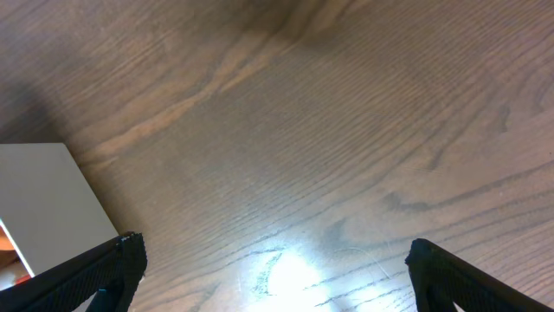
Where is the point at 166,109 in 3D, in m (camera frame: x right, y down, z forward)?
(-0.120, -0.050, 0.312)

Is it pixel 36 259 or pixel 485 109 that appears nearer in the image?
pixel 36 259

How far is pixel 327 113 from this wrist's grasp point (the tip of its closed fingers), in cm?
22.0

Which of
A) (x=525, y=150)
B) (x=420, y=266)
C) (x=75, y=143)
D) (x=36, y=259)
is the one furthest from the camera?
(x=75, y=143)

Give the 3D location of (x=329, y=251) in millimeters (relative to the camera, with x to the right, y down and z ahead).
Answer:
(59, 104, 300)

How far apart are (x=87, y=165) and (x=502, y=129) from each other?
44.8cm

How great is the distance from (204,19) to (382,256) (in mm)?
315

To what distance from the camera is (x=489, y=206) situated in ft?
0.918

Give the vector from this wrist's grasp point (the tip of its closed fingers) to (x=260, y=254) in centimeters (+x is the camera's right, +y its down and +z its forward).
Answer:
(-1.6, 7.5, 21.4)

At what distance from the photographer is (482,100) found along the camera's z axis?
0.275 metres

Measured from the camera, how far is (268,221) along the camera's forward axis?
0.306 meters

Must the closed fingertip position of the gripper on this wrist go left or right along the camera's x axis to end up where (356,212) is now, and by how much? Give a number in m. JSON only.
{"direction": "right", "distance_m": 0.086}

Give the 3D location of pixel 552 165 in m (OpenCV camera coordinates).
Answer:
(0.271, 0.011, 0.271)

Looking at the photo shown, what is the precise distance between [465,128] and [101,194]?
1.319 feet

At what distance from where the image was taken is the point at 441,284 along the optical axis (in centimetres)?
7.9

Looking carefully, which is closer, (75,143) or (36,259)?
(36,259)

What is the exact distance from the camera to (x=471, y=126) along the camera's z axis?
0.278 m

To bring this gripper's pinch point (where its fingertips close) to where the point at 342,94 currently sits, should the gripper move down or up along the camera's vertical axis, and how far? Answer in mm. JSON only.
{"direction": "up", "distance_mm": 98}

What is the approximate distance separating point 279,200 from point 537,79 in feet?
0.918

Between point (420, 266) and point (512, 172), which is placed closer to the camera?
point (420, 266)

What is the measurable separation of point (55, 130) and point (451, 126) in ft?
1.437

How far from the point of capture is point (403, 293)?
11.57 inches

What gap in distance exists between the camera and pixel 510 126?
0.898ft

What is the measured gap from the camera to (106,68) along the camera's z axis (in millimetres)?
317

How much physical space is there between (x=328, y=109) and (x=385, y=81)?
0.064 m

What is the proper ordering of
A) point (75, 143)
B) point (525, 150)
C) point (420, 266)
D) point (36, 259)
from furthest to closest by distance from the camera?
point (75, 143) > point (525, 150) > point (36, 259) > point (420, 266)

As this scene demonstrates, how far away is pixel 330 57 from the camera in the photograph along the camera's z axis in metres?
0.290
